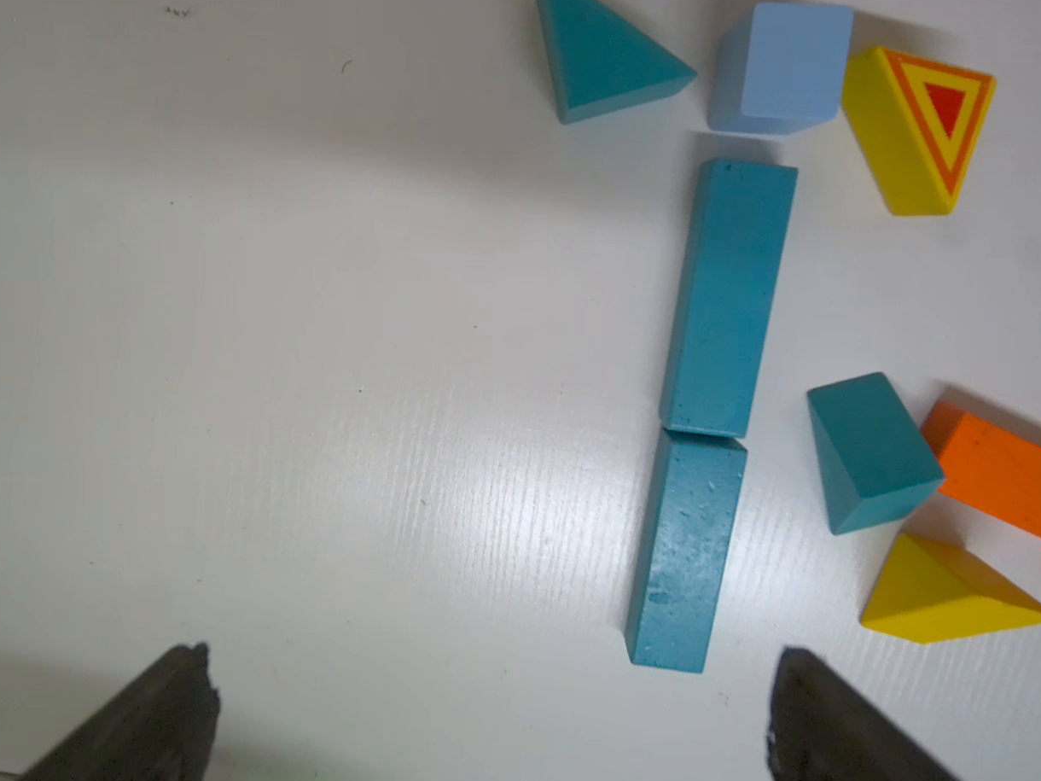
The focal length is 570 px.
will need to grip the small yellow block at pixel (945,596), how wide is it -> ~30mm
What depth would a depth sensor at the camera report for the pale blue cube at pixel (785,51)? -> ~170mm
